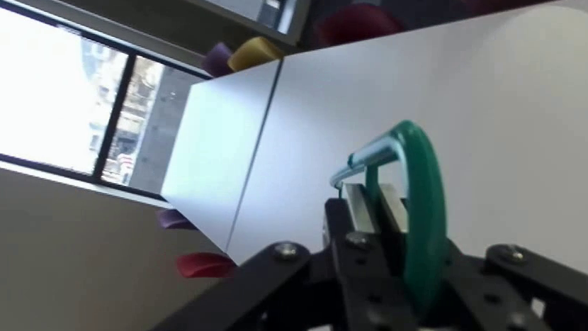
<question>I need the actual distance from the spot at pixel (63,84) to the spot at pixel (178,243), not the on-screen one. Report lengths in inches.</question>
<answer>approximately 53.9 in</answer>
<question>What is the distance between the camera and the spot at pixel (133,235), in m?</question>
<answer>approximately 3.375 m</answer>
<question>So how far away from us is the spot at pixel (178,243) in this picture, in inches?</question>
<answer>approximately 138.7 in</answer>
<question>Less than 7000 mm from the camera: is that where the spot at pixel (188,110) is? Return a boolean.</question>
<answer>true</answer>
